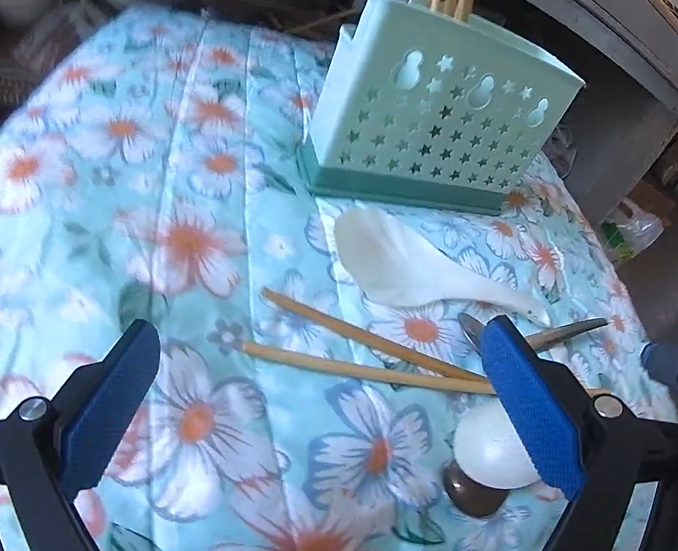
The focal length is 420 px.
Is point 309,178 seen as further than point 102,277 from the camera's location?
Yes

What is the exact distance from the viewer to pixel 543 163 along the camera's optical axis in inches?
19.08

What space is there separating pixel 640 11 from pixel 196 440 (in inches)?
24.59

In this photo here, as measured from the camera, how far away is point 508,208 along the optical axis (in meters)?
0.361

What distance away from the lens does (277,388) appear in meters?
0.180

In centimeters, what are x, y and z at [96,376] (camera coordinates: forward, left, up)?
(8.1, 5.4, -2.5)

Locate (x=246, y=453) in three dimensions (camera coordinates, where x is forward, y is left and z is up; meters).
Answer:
(0.151, 0.035, -0.071)

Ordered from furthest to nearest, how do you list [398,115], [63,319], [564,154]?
[564,154] → [398,115] → [63,319]

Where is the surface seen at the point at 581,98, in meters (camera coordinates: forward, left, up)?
(0.684, -0.501, 0.338)

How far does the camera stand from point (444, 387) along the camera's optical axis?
211 millimetres

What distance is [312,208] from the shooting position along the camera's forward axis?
0.263 m

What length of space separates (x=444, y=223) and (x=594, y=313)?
175 mm

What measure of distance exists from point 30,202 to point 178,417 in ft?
0.433

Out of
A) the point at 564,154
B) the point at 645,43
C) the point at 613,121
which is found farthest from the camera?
the point at 564,154

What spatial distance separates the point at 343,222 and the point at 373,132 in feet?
0.210

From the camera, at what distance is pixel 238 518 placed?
0.431 feet

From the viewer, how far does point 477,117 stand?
0.861 feet

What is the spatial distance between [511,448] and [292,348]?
121mm

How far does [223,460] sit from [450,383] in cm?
12.3

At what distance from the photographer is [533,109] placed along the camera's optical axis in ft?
0.870

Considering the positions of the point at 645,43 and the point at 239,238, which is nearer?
the point at 239,238

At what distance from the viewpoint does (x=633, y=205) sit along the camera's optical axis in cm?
86.6

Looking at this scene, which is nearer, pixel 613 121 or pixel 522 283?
pixel 522 283
